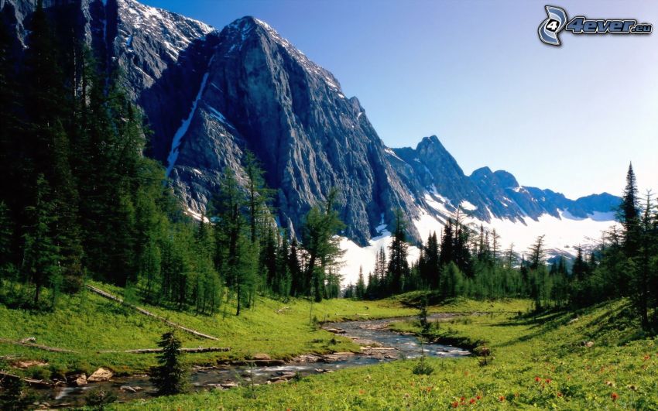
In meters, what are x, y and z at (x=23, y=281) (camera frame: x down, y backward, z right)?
(6.81, -31.19, -27.41)

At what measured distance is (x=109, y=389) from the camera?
67.9 ft

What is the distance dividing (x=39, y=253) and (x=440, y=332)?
4767cm

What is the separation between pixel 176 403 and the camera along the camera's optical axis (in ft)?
54.9

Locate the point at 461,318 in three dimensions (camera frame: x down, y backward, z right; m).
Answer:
(21.23, -65.25, 24.93)

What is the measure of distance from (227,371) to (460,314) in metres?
61.5

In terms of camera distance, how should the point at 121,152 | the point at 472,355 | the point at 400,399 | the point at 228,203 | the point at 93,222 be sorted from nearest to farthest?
the point at 400,399, the point at 472,355, the point at 93,222, the point at 121,152, the point at 228,203

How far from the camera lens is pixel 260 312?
53.4 metres

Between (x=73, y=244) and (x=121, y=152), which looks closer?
(x=73, y=244)

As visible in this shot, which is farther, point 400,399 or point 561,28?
point 561,28

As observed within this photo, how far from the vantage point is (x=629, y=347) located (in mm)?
21438

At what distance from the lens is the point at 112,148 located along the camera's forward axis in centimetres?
5300

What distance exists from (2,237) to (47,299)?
286 inches

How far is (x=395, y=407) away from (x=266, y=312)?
44752 millimetres

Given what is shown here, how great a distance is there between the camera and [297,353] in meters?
34.0

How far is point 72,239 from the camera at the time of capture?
35688 mm

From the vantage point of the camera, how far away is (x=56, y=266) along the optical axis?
102 ft

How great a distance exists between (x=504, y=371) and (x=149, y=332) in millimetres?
30413

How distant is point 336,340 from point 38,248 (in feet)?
103

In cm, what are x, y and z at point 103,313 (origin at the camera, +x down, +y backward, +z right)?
(1011, -3266, -2121)

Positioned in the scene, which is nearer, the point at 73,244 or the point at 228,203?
the point at 73,244

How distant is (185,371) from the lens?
20.2m

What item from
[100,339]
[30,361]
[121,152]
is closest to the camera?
[30,361]
